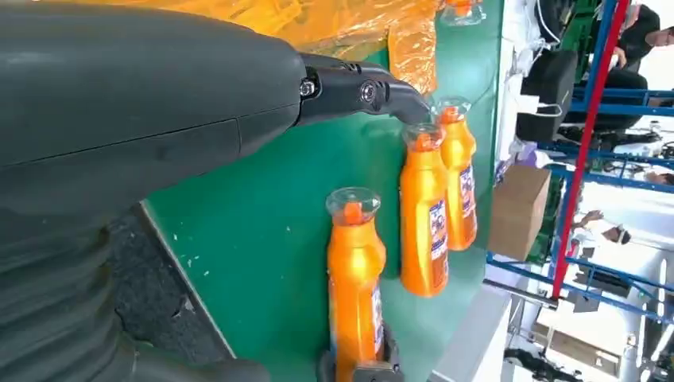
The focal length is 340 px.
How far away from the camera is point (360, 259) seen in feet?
1.28

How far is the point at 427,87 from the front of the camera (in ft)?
1.76

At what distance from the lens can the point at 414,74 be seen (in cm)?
49.4

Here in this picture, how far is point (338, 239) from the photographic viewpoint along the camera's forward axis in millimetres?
395

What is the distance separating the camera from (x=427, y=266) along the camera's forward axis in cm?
54.6

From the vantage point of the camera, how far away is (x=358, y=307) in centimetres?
40.5

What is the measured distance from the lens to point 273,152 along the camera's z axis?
0.34m
